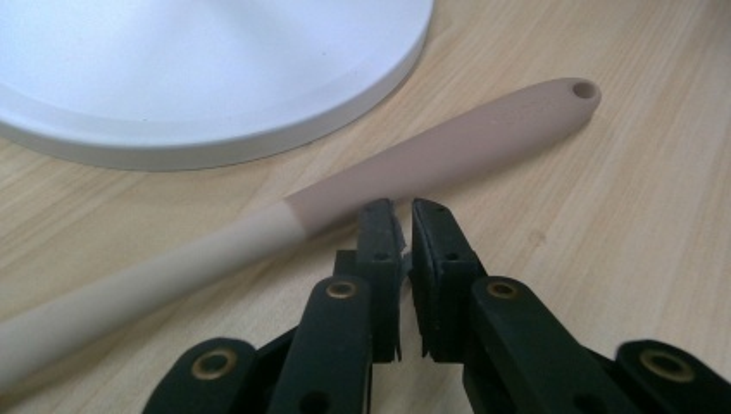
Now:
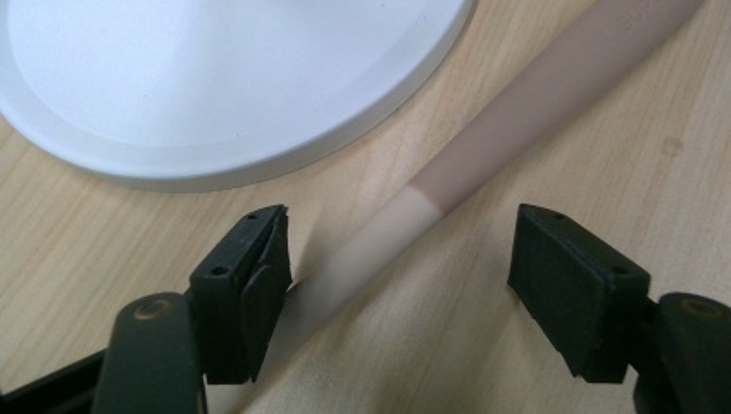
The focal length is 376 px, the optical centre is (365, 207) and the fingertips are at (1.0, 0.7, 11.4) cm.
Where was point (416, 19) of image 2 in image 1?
[347, 72]
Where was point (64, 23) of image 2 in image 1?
out of view
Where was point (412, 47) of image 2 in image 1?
[335, 92]
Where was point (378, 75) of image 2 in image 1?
[296, 105]
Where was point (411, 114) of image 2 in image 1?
[320, 150]
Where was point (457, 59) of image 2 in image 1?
[377, 117]
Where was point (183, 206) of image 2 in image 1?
[61, 172]
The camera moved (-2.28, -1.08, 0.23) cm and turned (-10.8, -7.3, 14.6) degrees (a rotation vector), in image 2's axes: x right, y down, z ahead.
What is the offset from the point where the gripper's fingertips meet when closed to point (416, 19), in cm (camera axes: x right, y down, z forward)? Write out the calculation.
In image 1: (347, 72)
Lens distortion: small
With the camera's turn undone = (347, 72) rotated by (10.8, 7.3, -14.6) degrees = (349, -10)
Disparity in x = 349 − 416 = -67 px
Pixels from centre = 349 − 365 = -16 px
Depth = (focal length × move right − pixels from centre × move ahead) / disparity = (376 × (-2.28) − (-16) × 0.23) / (-67) = (-857.28 − (-3.68)) / (-67) = -853.6 / (-67) = 12.7 cm
Right of the camera = (x − centre x) × depth / focal length = (416 − 365) × 12.7 / 376 = 1.7 cm
Down from the camera = (y − centre y) × depth / focal length = (19 − 207) × 12.7 / 376 = -6.3 cm
Offset = (right, down, depth) − fingertips = (1.7, -6.3, 12.7) − (1.0, 0.7, 11.4) = (0.7, -7.0, 1.3) cm
Would the fingertips close on that exact spot? no
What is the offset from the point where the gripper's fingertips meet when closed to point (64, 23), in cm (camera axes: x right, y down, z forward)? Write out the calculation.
In image 1: out of view, so can't triangulate
Estimated depth ≈ 14.6 cm
Right of the camera = (x − centre x) × depth / focal length = (64 − 365) × 14.6 / 376 = -11.7 cm
Down from the camera = (y − centre y) × depth / focal length = (23 − 207) × 14.6 / 376 = -7.1 cm
Offset = (right, down, depth) − fingertips = (-11.7, -7.1, 14.6) − (1.0, 0.7, 11.4) = (-12.7, -7.8, 3.2) cm
Would the fingertips close on that exact spot? no
